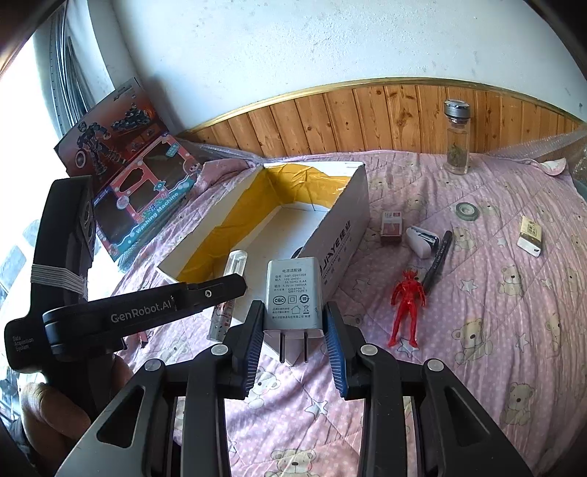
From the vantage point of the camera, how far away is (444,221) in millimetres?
355

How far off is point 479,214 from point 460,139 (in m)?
0.205

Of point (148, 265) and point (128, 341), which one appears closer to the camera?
point (128, 341)

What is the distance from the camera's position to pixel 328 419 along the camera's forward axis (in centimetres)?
20.3

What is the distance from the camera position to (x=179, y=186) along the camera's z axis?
72.2 centimetres

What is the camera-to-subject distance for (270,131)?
2.312 ft

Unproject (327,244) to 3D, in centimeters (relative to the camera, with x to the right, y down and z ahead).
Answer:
(4.1, -0.5, 27.5)

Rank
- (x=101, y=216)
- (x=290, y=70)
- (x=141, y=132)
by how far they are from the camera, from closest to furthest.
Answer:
1. (x=290, y=70)
2. (x=101, y=216)
3. (x=141, y=132)

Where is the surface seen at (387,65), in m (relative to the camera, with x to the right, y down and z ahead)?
(0.256, -0.499, 0.424)

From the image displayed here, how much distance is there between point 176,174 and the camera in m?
0.726

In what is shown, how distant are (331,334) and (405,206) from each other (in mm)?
398

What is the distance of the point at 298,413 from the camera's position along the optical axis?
218 millimetres

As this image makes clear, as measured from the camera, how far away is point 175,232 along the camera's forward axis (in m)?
0.633

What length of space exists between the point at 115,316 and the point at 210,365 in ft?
0.163

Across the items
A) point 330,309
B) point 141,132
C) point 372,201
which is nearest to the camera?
point 330,309

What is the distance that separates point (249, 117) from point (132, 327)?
0.784 meters

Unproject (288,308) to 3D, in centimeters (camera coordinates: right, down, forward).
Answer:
(-0.2, 3.0, 11.2)

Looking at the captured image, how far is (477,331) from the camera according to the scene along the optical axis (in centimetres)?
20.7

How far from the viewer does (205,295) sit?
142 millimetres

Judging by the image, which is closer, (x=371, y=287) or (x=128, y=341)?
(x=371, y=287)

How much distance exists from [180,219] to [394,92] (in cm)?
76.5

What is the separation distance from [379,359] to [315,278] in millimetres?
57

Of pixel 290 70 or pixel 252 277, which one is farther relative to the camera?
pixel 290 70
